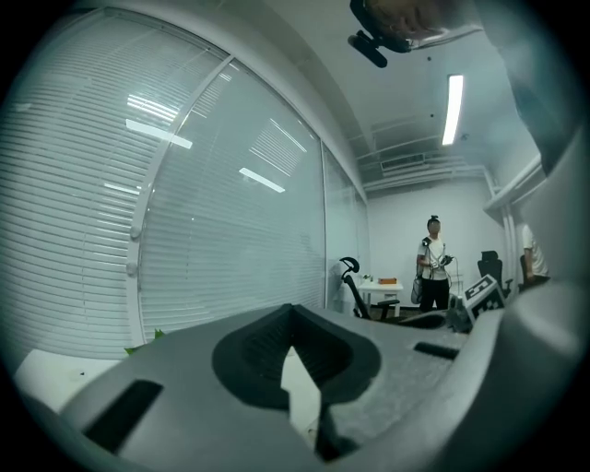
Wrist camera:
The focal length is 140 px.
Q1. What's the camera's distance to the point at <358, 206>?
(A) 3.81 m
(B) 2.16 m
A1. B

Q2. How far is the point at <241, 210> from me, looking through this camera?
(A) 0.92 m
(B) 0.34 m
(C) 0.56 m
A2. C

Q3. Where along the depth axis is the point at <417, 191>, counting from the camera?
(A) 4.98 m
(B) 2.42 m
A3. B

